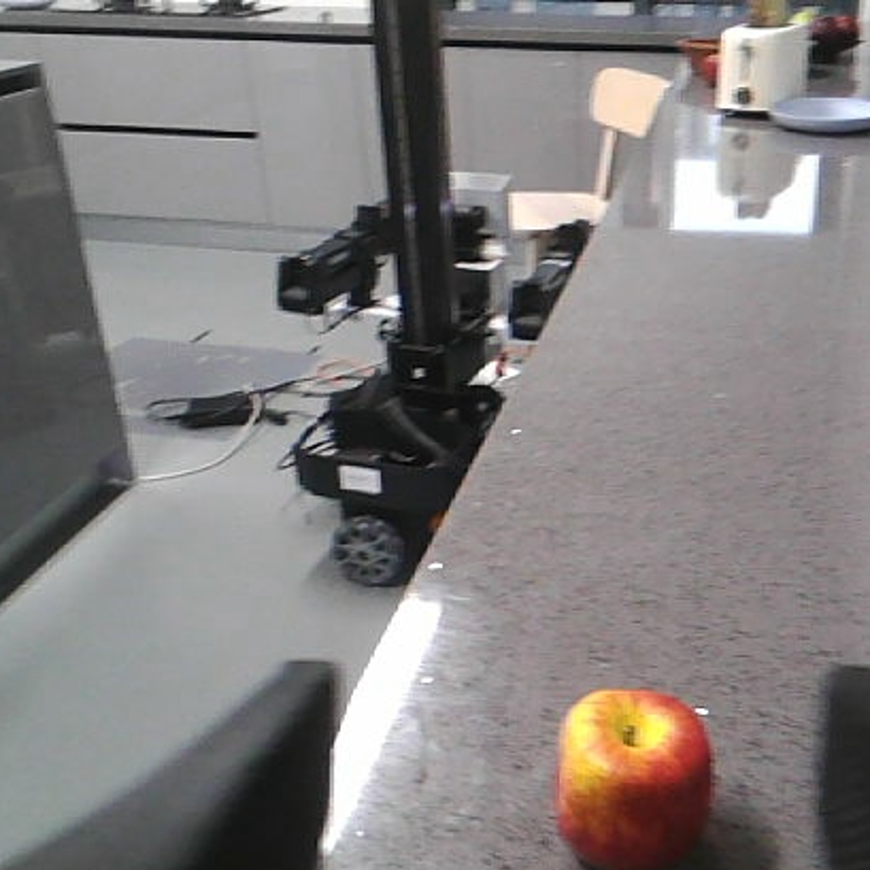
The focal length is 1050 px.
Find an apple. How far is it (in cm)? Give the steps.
Location: (634, 771)
Endpoints: (556, 782), (711, 782)
Size in the image = 711 − 556 = 155 px
Physical size ≈ 6.5 cm
Distance from the camera = focal length × physical size / size in the image = 1050 × 6.5 / 155 = 44.0 cm
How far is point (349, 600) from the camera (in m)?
2.11
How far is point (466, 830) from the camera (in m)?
0.48
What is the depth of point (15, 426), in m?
2.11
